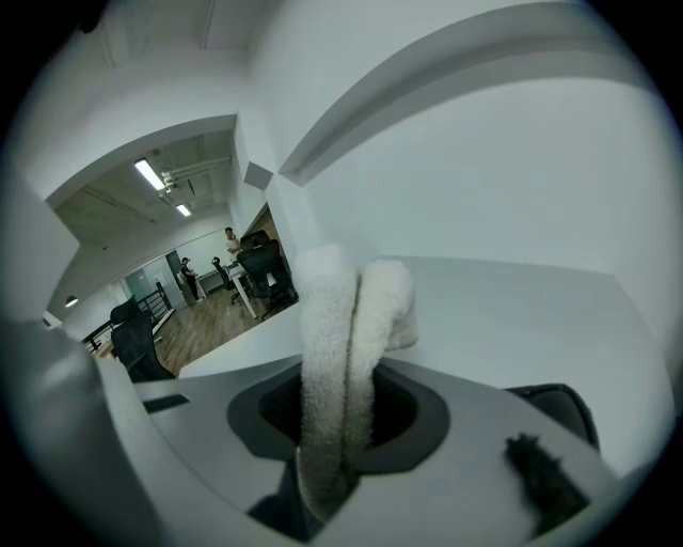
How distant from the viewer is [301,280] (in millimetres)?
88

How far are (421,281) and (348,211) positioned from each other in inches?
24.85

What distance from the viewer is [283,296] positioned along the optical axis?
243.1 centimetres

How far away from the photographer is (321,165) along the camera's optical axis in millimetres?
920

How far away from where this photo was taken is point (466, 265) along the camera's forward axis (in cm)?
47.8

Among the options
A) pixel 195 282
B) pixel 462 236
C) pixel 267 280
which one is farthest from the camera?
pixel 195 282

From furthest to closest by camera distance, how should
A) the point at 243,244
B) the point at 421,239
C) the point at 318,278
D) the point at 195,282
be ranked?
1. the point at 195,282
2. the point at 243,244
3. the point at 421,239
4. the point at 318,278

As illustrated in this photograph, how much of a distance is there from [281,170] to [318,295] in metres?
1.308

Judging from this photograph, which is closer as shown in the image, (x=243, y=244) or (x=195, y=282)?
(x=243, y=244)

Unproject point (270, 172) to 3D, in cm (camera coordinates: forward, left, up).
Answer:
(104.7, 55.7, 77.1)

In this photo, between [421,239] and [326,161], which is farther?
[326,161]

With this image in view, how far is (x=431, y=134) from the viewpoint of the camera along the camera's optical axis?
1.403 ft

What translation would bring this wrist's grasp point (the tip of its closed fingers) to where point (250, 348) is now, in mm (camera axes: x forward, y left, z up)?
(290, 259, -161)

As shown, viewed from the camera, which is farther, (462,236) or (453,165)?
(462,236)

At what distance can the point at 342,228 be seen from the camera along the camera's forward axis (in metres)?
1.029

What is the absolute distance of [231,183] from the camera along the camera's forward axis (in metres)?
2.987

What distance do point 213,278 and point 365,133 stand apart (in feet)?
19.678

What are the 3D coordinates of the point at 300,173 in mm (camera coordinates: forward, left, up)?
(1127, 341, 789)

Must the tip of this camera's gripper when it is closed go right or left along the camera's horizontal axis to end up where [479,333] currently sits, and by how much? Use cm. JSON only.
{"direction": "right", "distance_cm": 26.1}

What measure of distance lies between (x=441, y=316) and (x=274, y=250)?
1.904 meters

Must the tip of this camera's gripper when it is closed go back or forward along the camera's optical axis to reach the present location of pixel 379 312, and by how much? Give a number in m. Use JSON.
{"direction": "back", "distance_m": 0.024}

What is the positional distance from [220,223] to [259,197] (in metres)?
4.003

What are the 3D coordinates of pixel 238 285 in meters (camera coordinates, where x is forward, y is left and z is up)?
(2.095, 1.529, -0.176)

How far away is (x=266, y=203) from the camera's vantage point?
5.462ft

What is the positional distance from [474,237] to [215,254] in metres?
6.068

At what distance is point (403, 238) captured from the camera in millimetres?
719

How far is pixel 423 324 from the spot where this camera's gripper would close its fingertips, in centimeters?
27.9
